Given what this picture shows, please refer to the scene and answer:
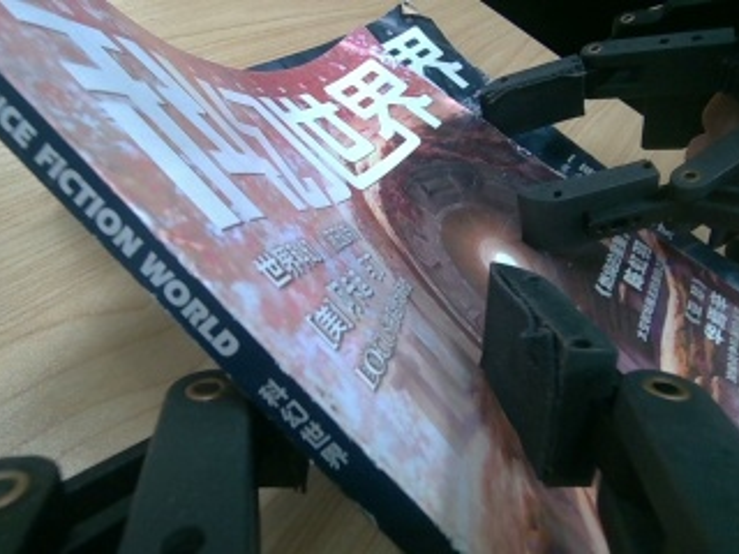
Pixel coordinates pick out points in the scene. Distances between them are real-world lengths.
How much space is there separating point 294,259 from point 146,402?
0.073 metres

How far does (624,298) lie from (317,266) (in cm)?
12.8

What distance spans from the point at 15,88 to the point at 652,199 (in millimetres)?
162

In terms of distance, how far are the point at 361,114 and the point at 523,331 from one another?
122mm

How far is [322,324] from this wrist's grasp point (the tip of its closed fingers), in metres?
0.038

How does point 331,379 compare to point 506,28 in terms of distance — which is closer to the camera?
point 331,379

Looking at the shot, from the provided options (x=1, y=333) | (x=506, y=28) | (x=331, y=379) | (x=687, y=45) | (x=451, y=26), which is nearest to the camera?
(x=331, y=379)

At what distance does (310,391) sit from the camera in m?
0.065

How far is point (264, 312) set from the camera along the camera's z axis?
6.9 centimetres

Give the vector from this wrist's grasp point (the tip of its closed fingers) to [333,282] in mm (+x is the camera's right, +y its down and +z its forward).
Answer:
(-12, -6, -24)

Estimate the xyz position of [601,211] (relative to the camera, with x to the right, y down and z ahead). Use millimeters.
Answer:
(72, -21, 159)

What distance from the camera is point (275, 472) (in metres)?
0.074

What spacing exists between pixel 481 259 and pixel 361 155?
52mm

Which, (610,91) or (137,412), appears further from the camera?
(610,91)

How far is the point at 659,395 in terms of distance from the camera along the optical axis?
6.8cm

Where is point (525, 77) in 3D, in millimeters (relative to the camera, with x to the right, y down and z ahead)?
(61, -78, 198)

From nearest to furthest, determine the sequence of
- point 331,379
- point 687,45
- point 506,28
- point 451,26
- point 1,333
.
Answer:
1. point 331,379
2. point 1,333
3. point 687,45
4. point 451,26
5. point 506,28

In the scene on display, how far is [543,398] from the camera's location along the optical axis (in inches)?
3.06

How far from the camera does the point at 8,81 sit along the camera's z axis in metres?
0.060

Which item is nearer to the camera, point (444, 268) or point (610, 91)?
point (444, 268)

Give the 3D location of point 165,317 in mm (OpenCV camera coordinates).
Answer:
(-60, 12, 144)

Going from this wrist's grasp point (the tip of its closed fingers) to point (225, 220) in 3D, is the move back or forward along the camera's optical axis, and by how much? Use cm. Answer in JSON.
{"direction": "back", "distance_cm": 3.6}

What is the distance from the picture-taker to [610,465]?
0.073 metres

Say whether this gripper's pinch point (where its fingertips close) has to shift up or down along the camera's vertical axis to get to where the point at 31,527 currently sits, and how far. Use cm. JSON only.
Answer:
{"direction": "down", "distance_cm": 1.8}

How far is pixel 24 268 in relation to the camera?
137 mm

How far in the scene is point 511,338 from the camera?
0.090 m

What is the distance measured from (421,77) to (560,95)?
0.057m
